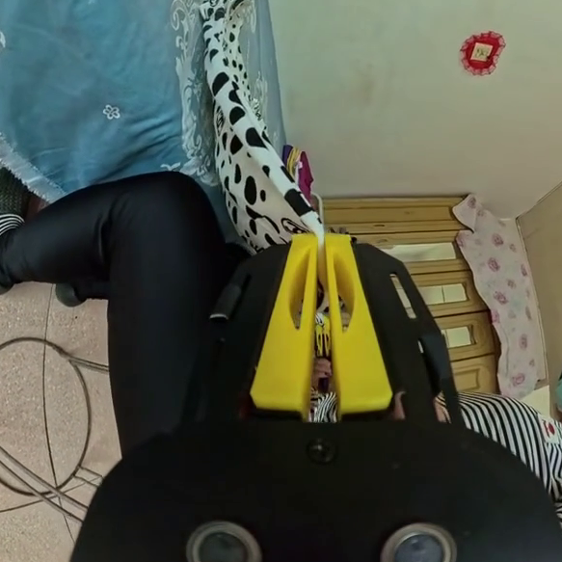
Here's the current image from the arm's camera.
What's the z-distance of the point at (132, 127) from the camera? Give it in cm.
27.9 cm
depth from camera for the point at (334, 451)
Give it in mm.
51 mm
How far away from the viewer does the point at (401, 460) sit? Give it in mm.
47 mm
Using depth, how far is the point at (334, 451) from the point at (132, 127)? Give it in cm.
37.6 cm
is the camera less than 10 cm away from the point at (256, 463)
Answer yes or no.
Yes
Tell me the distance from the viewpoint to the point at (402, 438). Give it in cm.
5.0 cm
